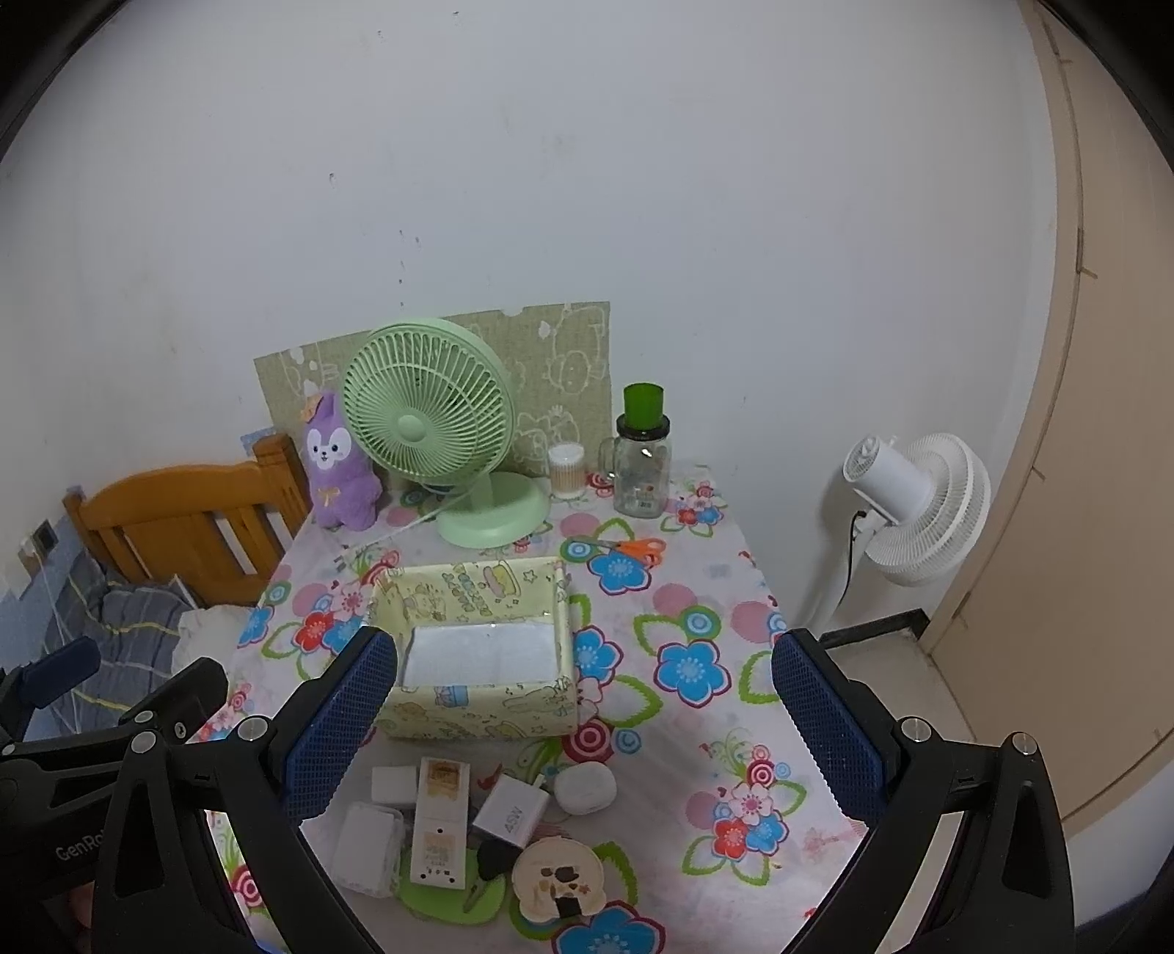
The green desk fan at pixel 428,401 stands 31.0 cm high.
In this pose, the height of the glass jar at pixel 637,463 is 13.3 cm.
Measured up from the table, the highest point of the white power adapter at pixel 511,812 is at 2.6 cm.
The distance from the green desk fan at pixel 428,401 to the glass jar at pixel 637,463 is 28.9 cm.
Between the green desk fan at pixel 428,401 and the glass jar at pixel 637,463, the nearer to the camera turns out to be the green desk fan.
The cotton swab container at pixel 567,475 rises 7.3 cm from the table.
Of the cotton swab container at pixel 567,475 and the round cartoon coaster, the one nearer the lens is the round cartoon coaster.
